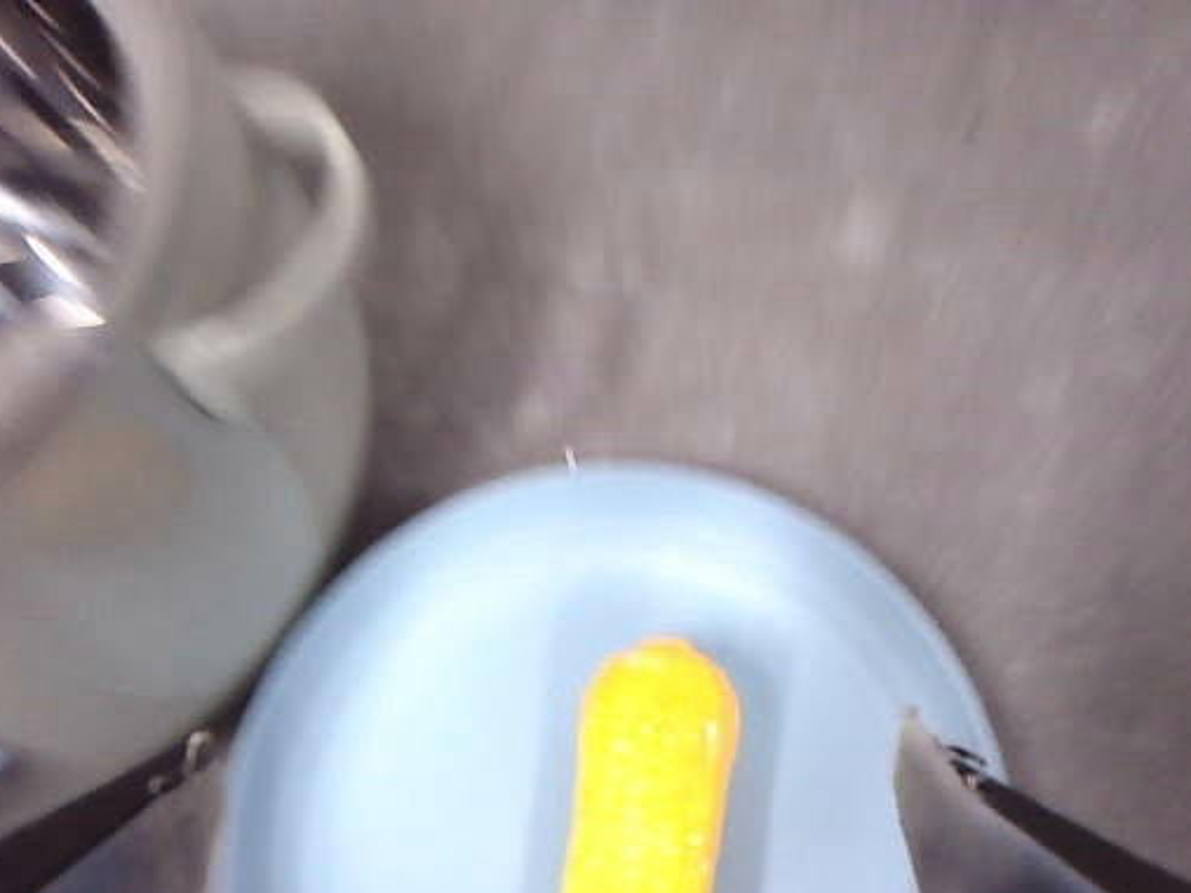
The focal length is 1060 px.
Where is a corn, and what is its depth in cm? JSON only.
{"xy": [658, 722], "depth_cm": 25.4}
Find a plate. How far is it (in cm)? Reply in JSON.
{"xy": [402, 750], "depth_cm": 30.0}
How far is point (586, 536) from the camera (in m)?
0.307
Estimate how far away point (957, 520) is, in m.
0.303
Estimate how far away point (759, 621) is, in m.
0.296
